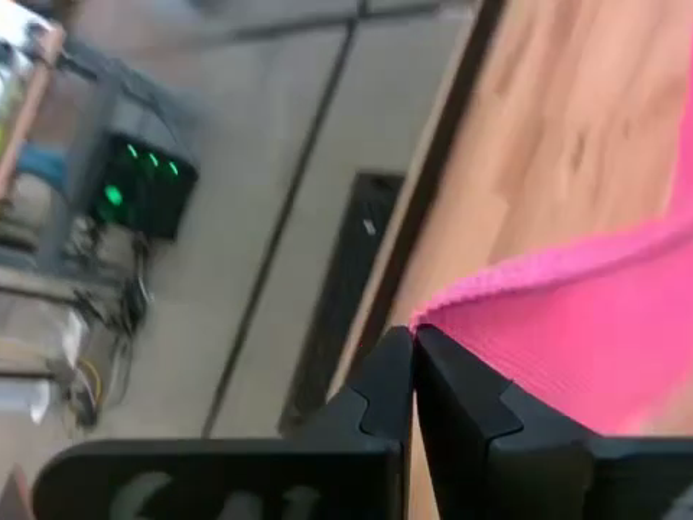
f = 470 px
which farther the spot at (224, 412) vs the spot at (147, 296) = The spot at (147, 296).
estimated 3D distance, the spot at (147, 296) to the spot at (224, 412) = 1.05 meters.
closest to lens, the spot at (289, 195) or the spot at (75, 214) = The spot at (289, 195).
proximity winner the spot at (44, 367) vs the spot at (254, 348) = The spot at (254, 348).
